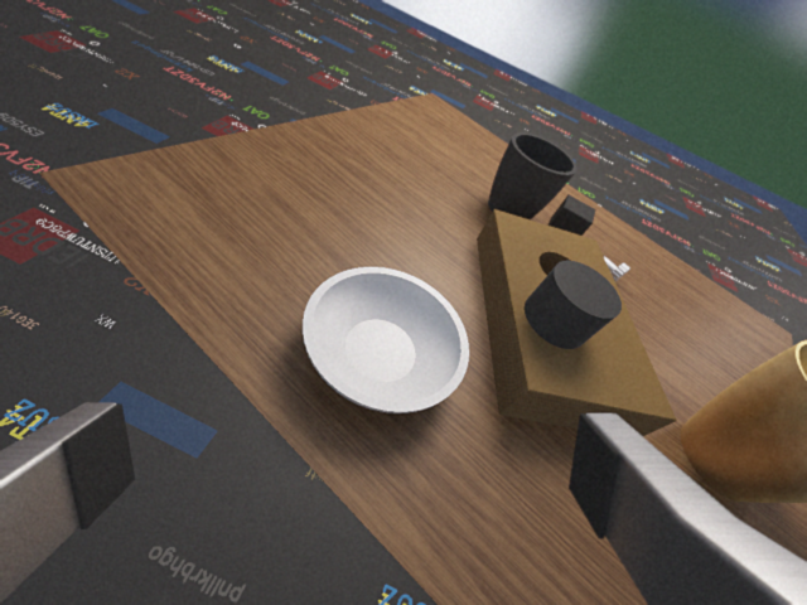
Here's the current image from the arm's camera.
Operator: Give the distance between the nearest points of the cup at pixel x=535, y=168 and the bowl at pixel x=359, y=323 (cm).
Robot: 14 cm
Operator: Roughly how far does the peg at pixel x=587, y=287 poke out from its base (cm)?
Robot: 3 cm
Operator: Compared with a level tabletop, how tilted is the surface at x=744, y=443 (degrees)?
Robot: 81°
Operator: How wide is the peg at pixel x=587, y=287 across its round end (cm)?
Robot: 4 cm
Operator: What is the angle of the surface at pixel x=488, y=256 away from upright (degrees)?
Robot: 0°
